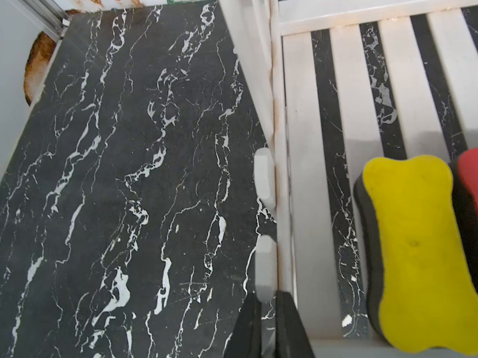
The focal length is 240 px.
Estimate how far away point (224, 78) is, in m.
0.350
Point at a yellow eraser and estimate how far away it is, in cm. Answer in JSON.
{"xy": [425, 247], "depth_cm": 9.8}
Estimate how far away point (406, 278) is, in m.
0.095
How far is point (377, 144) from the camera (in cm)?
13.7
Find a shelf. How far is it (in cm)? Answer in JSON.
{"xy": [402, 79], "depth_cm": 14.9}
